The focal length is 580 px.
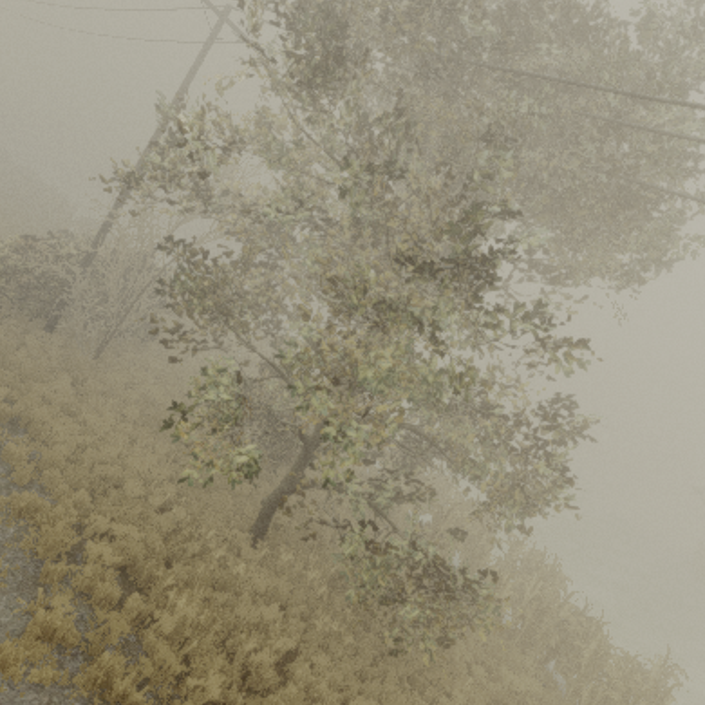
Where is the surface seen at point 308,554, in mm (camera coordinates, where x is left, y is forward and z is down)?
(969, 14238, 4886)

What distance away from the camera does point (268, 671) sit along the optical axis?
32.2 ft

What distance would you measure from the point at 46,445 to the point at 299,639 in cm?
741

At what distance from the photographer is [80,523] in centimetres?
1198

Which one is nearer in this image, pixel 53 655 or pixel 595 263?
pixel 53 655

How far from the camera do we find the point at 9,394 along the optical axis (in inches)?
606

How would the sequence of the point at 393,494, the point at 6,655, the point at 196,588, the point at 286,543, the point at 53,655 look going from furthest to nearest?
1. the point at 286,543
2. the point at 393,494
3. the point at 196,588
4. the point at 53,655
5. the point at 6,655

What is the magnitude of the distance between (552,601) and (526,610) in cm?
156

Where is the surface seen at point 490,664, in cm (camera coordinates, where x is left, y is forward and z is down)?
(-332, 1329, 734)

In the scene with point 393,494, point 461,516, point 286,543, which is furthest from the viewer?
point 461,516

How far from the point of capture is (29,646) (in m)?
8.57

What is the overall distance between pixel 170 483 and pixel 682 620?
2404 cm

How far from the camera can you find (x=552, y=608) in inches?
577

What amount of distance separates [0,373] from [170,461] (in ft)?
15.5

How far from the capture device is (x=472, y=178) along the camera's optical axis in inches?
318

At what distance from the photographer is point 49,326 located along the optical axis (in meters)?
20.2

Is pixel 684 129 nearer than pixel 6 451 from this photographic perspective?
Yes

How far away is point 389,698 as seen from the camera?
1053 centimetres

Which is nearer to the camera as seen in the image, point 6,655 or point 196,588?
point 6,655

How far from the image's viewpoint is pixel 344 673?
10889mm
